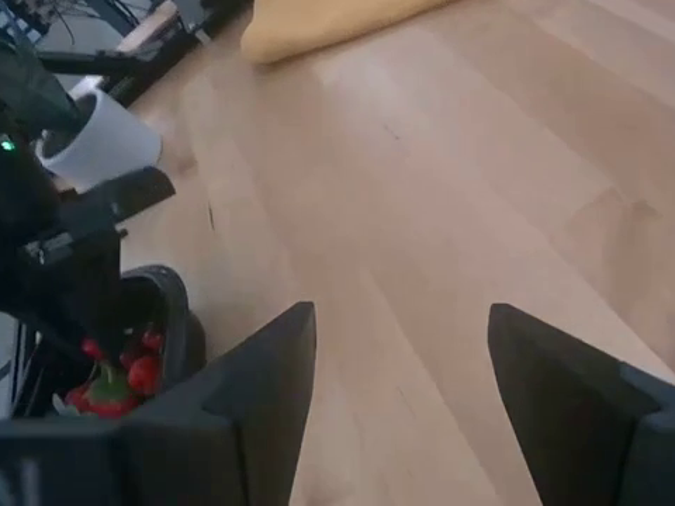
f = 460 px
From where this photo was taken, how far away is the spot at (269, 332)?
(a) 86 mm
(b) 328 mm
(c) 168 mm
a
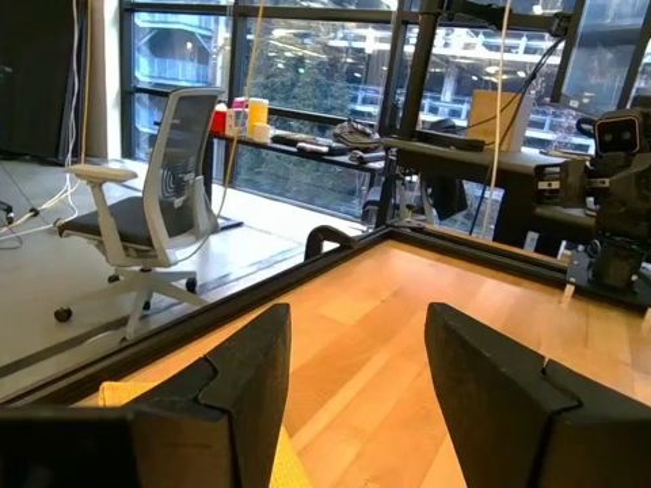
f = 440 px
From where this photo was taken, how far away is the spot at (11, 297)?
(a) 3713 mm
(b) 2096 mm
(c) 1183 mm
b
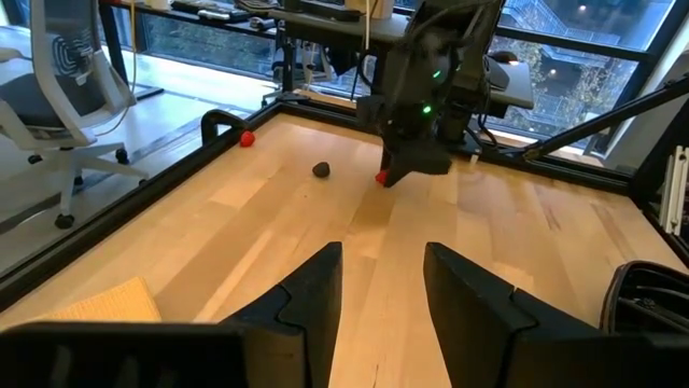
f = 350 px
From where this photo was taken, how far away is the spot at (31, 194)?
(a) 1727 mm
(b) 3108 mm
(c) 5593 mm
a
